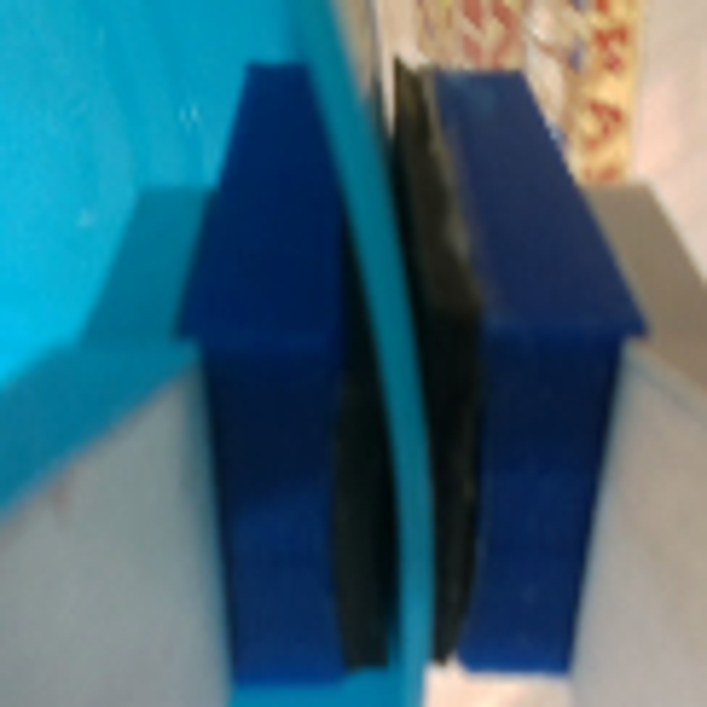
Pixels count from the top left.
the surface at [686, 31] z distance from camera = 346 millimeters
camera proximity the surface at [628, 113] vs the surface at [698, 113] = the surface at [628, 113]
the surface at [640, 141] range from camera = 362 millimeters
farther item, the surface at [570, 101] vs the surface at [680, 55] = the surface at [680, 55]
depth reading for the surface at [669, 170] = 371 millimeters
